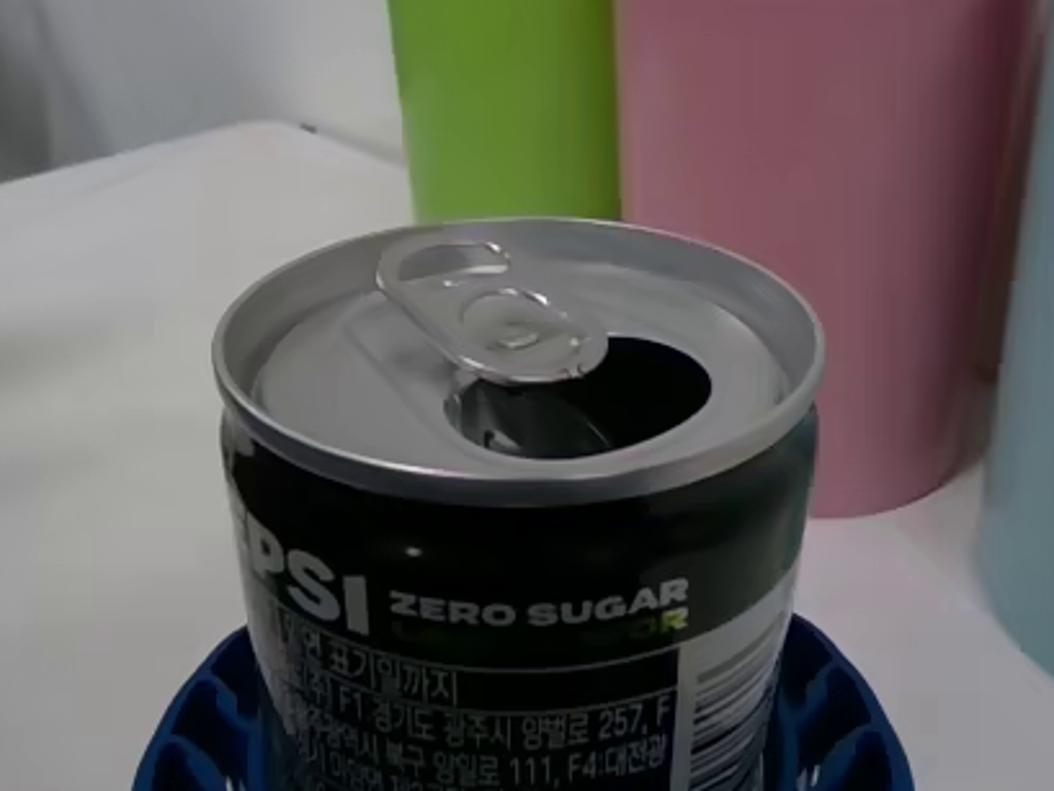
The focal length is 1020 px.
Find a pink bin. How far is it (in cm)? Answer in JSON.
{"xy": [859, 106], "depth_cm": 32.8}
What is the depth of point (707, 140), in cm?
35.7
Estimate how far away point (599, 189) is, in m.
0.483
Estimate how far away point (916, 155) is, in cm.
33.6
